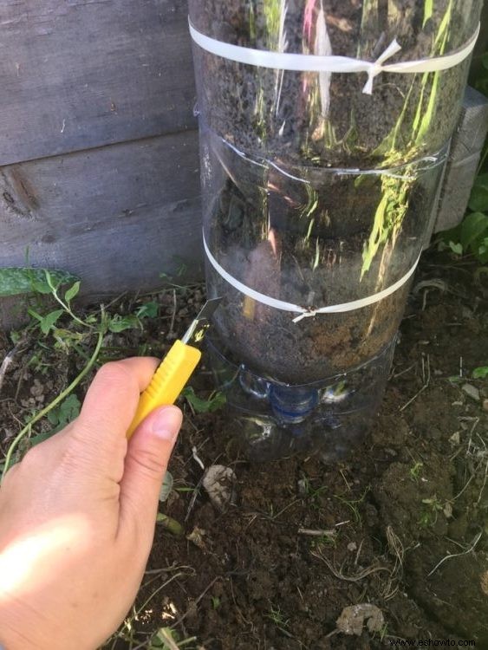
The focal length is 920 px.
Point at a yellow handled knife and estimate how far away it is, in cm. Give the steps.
Position in the image: (174, 367)
Edge pixels: (129, 437), (219, 298)
Span in pixels = √((219 - 129)² + (437 - 298)²) = 166 px
Real span ≈ 7.5 cm
Depth = focal length × real span / span in pixels = 920 × 7.5 / 166 = 41.6 cm
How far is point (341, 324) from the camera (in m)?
0.481
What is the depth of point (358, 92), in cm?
39.4
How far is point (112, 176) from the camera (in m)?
0.574
